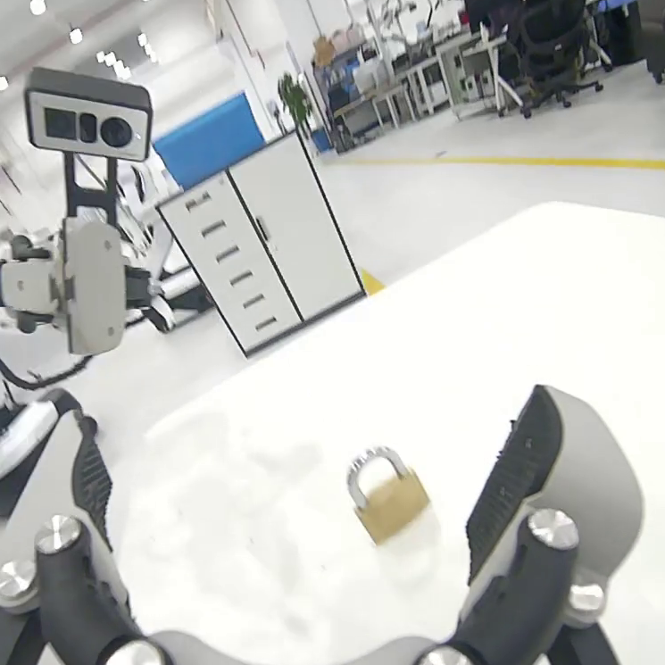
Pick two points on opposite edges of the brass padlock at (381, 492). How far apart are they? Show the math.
Actual size ≈ 4.2 cm
Edge pixels: (355, 511), (413, 470)
Size in the image = √((413 − 355)² + (511 − 470)²) = 71 px
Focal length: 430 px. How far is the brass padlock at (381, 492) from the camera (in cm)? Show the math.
Depth = focal length × actual size / size in the image = 430 × 4.2 / 71 = 25.4 cm
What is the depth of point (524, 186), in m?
2.67
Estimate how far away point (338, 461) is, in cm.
34.4
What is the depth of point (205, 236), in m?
2.15
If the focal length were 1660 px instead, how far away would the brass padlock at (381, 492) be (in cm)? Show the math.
Depth = focal length × actual size / size in the image = 1660 × 4.2 / 71 = 98.2 cm
